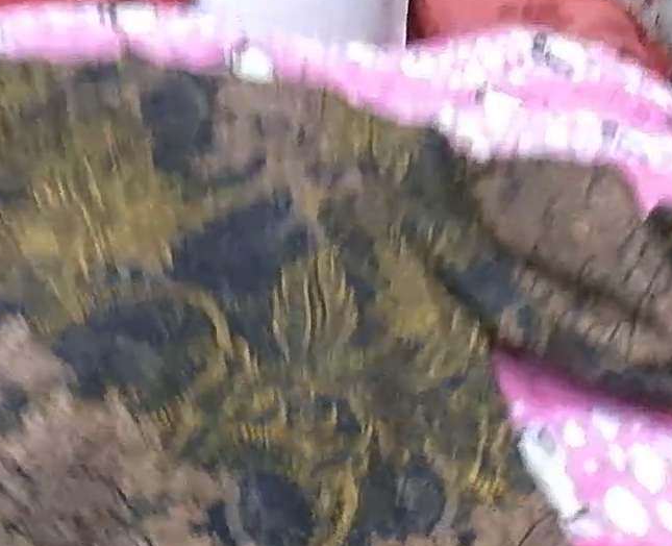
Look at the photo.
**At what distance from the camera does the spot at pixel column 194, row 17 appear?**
About 516 millimetres.

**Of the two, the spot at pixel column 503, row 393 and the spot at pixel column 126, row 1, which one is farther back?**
The spot at pixel column 126, row 1.

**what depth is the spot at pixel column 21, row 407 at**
About 203 millimetres.

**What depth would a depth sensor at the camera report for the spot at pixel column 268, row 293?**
About 264 millimetres.

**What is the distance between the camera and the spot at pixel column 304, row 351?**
About 247 millimetres.

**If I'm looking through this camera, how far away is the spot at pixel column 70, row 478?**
About 186 millimetres.

